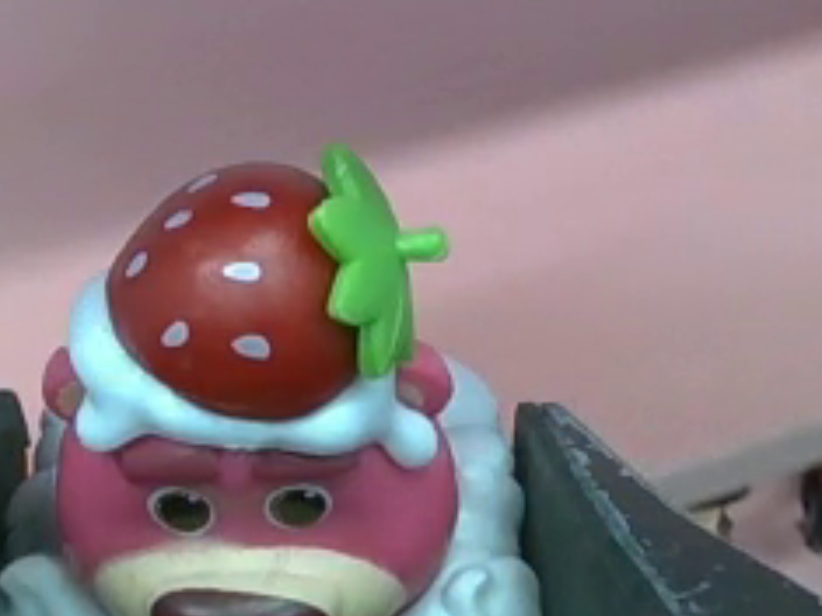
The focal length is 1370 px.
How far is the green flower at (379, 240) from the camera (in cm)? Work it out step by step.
Physical span ≈ 1.7 cm
Opposite edges: (360, 159), (409, 363)
Span in the image = sqrt((409 - 360)^2 + (363 - 159)^2) = 210 px
Distance from the camera = focal length * physical span / span in the image = 1370 * 1.7 / 210 = 11.1 cm
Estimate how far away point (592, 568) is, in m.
0.10
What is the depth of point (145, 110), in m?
0.23
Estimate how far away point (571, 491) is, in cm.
11.7
